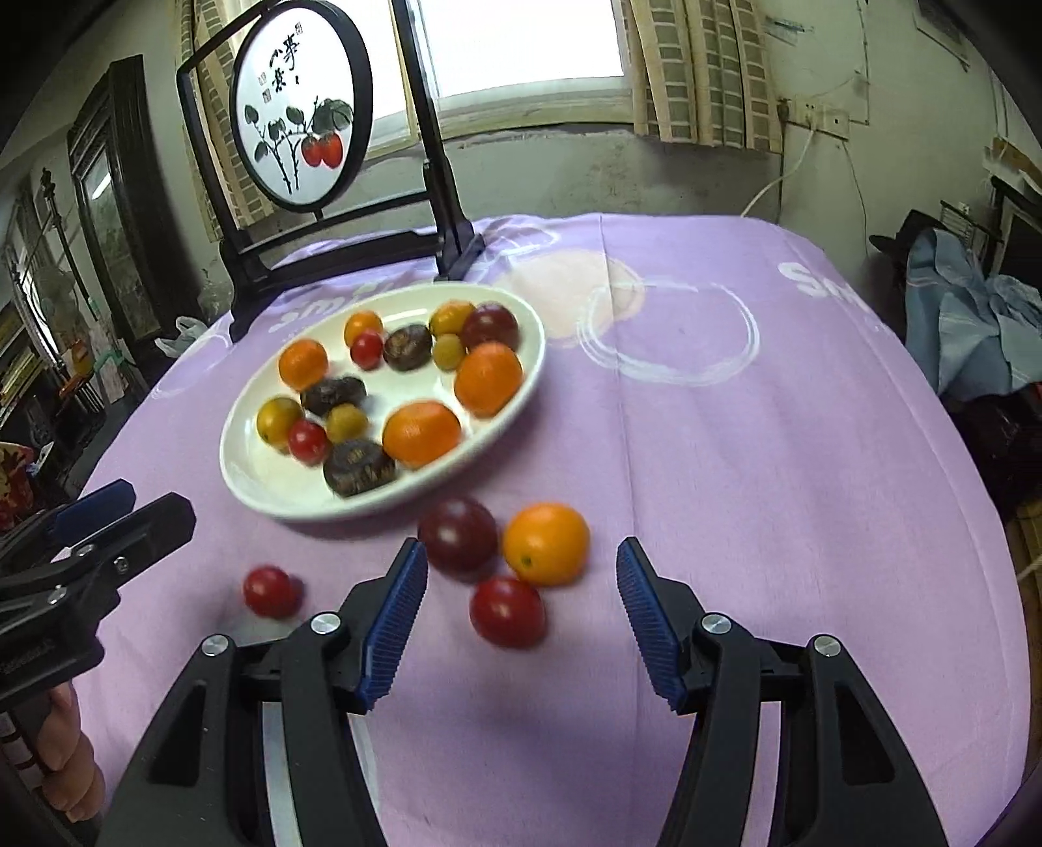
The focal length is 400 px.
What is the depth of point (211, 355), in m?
0.434
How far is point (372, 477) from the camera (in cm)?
20.3
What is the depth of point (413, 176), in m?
0.880
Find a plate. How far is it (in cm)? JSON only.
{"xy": [266, 481], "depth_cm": 23.7}
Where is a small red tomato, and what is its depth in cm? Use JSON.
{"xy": [508, 616], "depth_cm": 14.9}
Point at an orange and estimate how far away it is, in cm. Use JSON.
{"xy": [548, 536], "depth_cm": 16.2}
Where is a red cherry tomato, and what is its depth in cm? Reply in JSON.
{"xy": [273, 592], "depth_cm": 16.6}
